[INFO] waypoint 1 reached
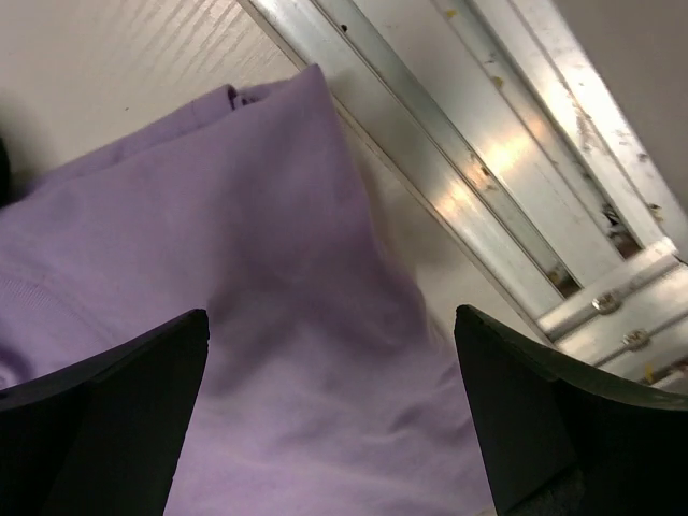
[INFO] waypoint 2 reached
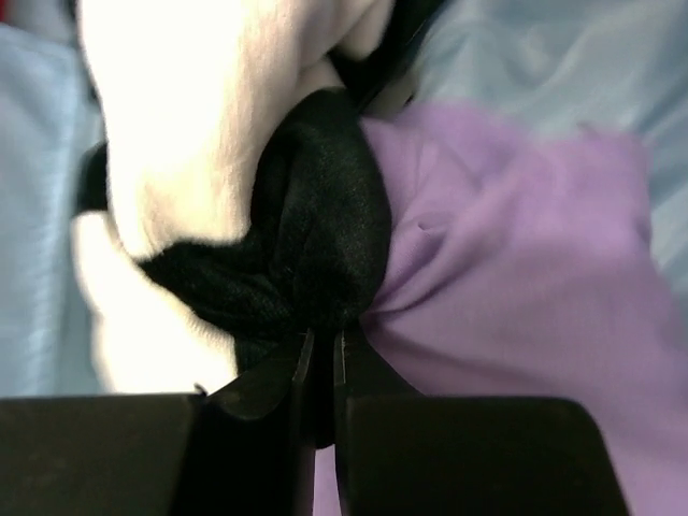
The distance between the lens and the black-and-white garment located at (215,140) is 115 mm.
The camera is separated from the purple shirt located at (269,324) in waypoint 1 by 164 mm.
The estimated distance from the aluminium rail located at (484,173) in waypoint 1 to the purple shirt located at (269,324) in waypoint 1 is 105 mm.
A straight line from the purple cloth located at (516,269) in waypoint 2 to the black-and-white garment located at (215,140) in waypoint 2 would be 104 mm long.
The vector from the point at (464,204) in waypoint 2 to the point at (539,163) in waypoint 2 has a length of 38 mm.
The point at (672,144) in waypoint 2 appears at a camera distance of 150 mm.
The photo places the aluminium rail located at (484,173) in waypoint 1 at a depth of 172 mm.
